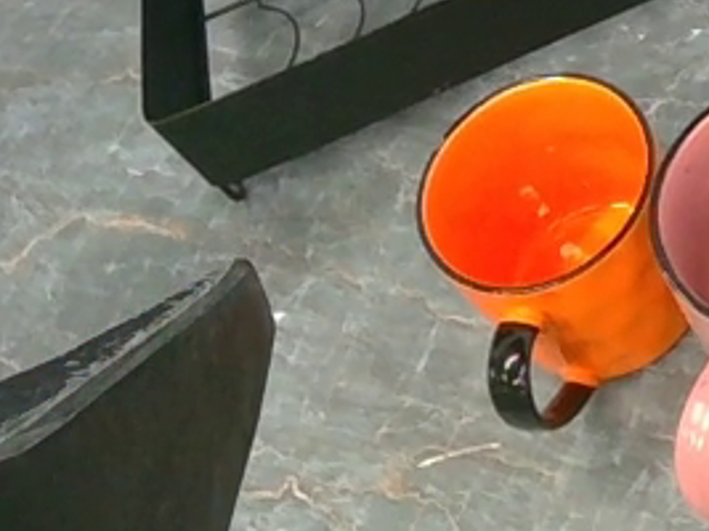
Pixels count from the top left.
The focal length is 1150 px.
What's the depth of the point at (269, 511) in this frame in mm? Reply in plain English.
Approximately 484 millimeters.
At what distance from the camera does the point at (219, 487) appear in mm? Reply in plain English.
Maybe 138 millimeters.
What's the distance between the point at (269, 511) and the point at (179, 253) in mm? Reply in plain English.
151 millimeters or so.
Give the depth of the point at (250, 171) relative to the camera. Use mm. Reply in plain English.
Maybe 549 millimeters.
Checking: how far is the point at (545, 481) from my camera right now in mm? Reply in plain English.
The point at (545, 481) sits about 429 millimeters away.
